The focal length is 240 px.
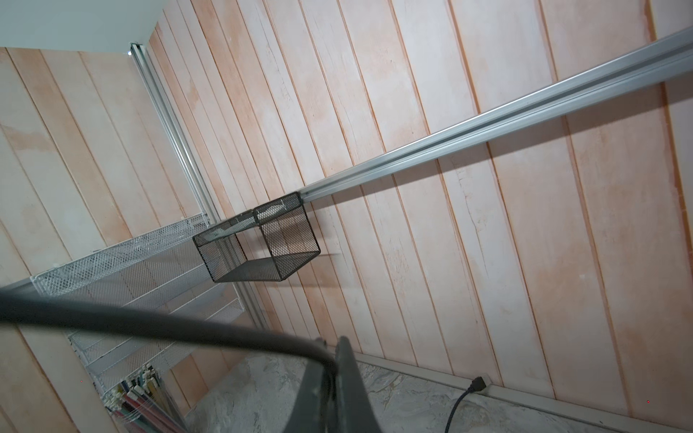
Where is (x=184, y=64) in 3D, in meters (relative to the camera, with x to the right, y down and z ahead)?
(-0.401, -0.384, 0.675)

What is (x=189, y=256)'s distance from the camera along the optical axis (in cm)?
74.3

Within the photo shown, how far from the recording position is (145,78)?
742mm

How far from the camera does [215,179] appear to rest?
0.775 meters

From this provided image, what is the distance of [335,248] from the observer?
55.1 cm

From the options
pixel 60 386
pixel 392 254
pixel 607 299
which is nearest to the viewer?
pixel 607 299

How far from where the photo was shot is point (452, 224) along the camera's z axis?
377 millimetres

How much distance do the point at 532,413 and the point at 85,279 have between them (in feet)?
2.799

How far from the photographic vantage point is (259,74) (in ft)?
1.740

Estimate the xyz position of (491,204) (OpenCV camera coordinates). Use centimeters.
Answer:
(22.5, -1.0, 33.6)

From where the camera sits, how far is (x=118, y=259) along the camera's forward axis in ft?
1.864

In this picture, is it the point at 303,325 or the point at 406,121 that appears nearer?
the point at 406,121

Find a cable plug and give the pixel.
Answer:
[476,384]

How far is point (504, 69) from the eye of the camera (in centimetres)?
28.6

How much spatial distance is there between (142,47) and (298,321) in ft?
3.003

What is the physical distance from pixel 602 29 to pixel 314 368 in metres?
0.376

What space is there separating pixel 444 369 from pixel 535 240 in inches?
11.34

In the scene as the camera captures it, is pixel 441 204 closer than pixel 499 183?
No
